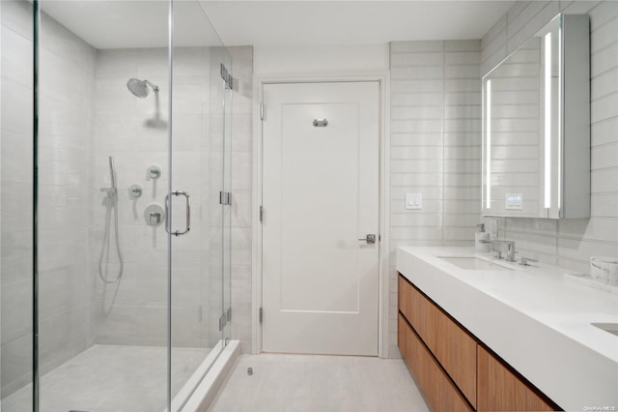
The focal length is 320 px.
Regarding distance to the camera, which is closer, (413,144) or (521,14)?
(521,14)

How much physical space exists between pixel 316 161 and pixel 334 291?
100 cm

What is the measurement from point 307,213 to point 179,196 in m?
1.06

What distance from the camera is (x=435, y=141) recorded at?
233 centimetres

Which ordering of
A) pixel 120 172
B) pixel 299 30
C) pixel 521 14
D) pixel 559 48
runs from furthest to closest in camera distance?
pixel 299 30 → pixel 521 14 → pixel 559 48 → pixel 120 172

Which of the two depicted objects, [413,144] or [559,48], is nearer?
[559,48]

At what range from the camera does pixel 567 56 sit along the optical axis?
1405mm

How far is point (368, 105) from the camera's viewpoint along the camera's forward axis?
2.38 meters

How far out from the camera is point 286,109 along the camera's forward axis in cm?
242

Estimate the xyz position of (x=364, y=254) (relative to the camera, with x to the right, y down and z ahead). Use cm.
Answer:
(42, 37, 240)

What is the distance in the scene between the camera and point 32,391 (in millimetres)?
981

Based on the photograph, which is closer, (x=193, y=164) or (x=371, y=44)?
(x=193, y=164)

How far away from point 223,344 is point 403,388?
1.23m

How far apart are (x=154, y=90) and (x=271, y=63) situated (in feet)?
4.10

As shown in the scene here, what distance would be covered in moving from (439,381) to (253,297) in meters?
1.40

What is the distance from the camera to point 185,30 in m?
1.65

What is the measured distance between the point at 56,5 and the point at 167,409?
1.65 metres

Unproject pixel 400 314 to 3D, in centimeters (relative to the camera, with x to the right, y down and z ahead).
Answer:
(65, 77, 224)

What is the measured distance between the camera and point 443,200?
7.66ft

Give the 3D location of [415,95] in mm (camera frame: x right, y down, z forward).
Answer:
(790, -819, 2338)

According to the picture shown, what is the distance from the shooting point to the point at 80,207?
42.7 inches

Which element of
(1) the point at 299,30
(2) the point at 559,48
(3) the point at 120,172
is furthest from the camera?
(1) the point at 299,30

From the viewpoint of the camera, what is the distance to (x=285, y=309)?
2.43 metres
